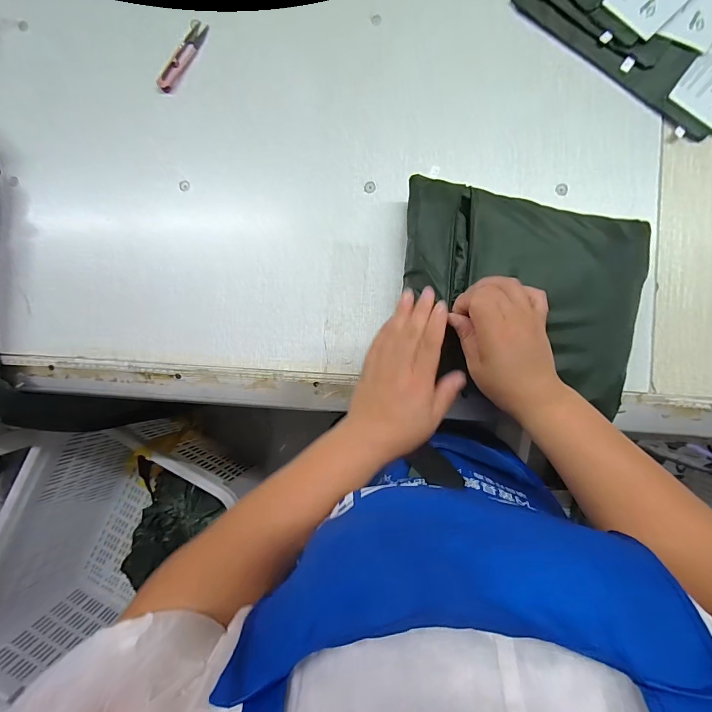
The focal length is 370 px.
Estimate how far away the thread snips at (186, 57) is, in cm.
50.2
